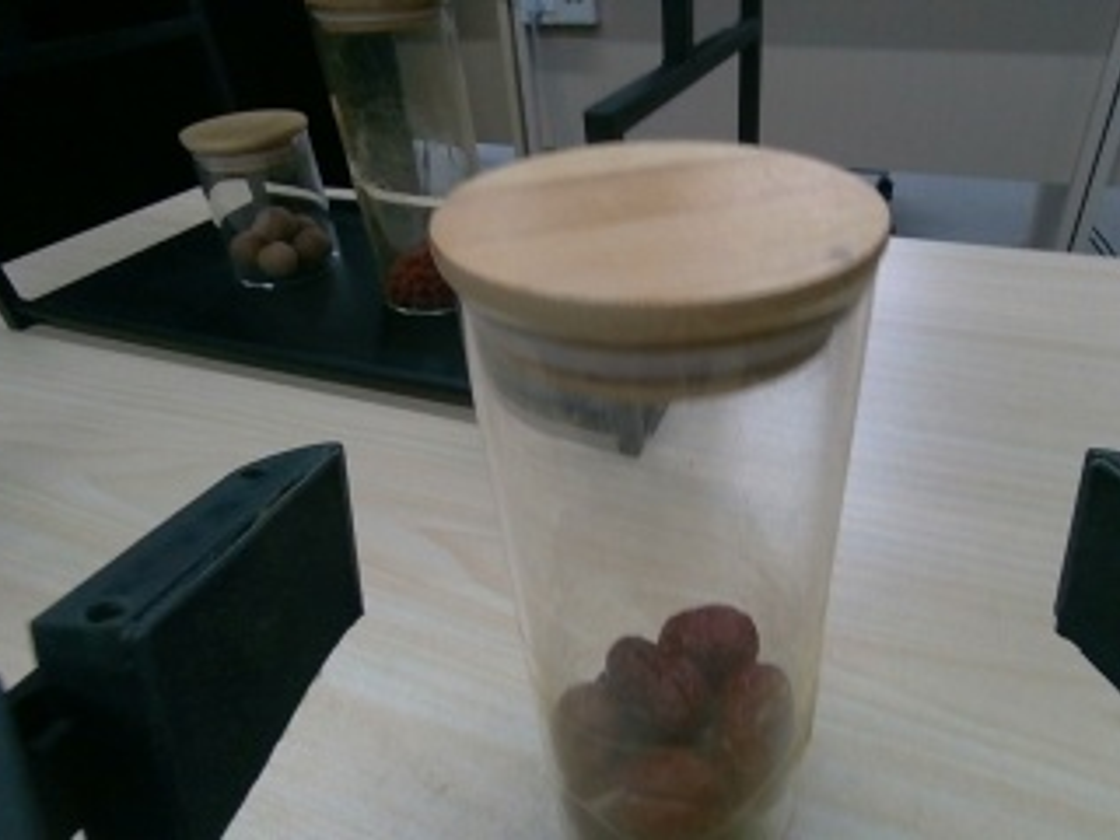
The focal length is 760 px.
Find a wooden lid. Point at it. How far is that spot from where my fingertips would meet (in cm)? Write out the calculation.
Where the fingertips would meet: pixel (692, 465), depth ≈ 11.2 cm
Wooden lid: pixel (621, 243), depth ≈ 10.5 cm
Ahead = object depth - fingertip depth = 10.5 - 11.2 = -0.7 cm
Right of the fingertips ≈ -1.0 cm
Down from the fingertips ≈ -3.1 cm
Straight-line distance = sqrt(ahead^2 + right^2 + down^2) = sqrt((-0.7)^2 + (-1.0)^2 + (-3.1)^2) = 3.3 cm
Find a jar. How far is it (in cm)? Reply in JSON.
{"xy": [383, 40], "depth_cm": 33.8}
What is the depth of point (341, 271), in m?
0.471
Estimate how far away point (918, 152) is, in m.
1.520
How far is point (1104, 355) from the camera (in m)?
0.367
